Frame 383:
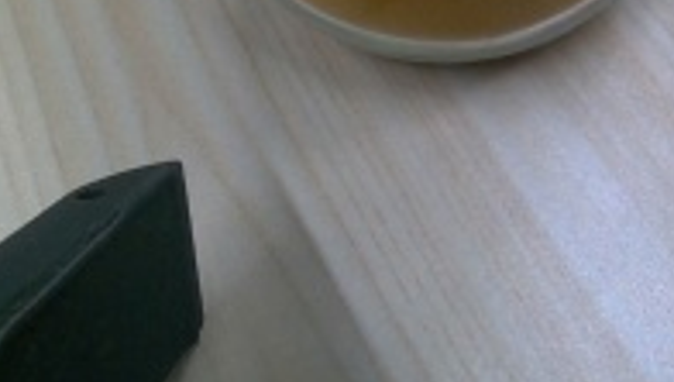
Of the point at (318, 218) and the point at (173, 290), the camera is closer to the point at (173, 290).
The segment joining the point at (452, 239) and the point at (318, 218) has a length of 2.5 cm.
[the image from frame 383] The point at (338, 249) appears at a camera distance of 13.9 cm.
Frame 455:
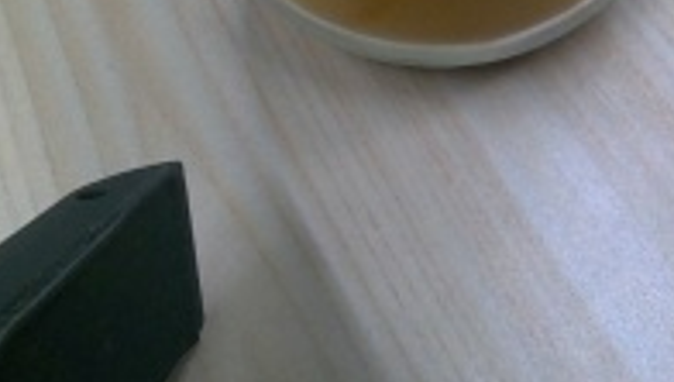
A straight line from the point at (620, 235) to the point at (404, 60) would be 5.2 cm long.
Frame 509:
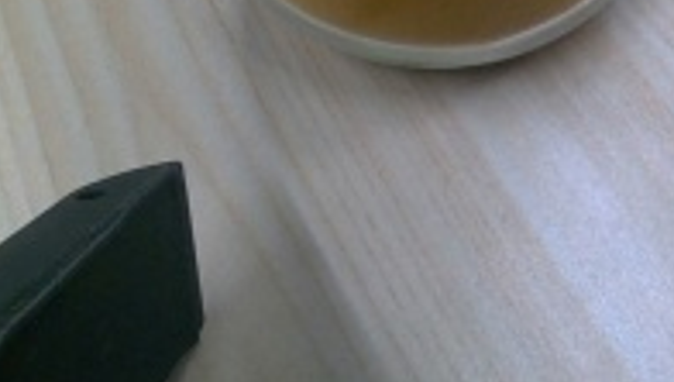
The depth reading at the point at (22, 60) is 16.7 cm.
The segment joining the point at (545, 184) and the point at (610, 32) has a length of 3.9 cm.
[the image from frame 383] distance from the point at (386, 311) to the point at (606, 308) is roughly 3.8 cm
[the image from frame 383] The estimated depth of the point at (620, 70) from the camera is 14.5 cm.
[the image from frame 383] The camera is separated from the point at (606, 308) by 12.6 cm.
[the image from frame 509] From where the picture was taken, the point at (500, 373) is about 12.5 cm away.
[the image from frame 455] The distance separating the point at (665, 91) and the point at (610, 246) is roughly 3.6 cm.
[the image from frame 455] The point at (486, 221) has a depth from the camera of 13.6 cm.
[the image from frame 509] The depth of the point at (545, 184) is 13.7 cm.
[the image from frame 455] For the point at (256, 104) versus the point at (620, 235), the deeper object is the point at (256, 104).
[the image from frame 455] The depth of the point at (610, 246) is 13.0 cm.
